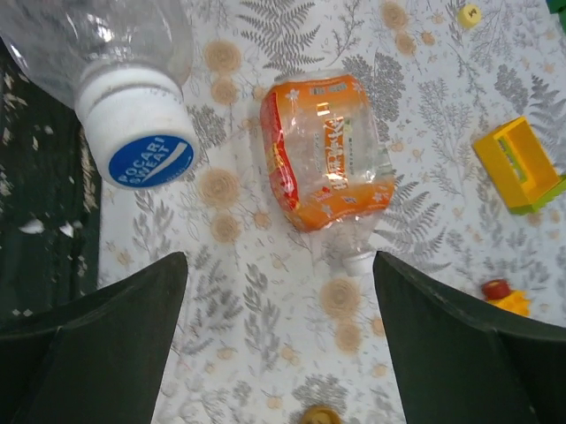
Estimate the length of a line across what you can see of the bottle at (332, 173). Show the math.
Real size ≈ 12.2 cm
Endpoints: (274, 192), (388, 157)
Apparent size = √((388 - 274)² + (192 - 157)²) = 119 px
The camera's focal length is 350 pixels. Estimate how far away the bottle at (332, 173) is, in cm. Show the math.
Distance = focal length · real size / apparent size = 350 · 12.2 / 119 = 35.9 cm
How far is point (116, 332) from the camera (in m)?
0.087
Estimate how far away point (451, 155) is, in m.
0.437
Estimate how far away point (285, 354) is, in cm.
34.5
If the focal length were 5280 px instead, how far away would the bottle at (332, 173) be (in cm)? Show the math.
Distance = focal length · real size / apparent size = 5280 · 12.2 / 119 = 541.3 cm
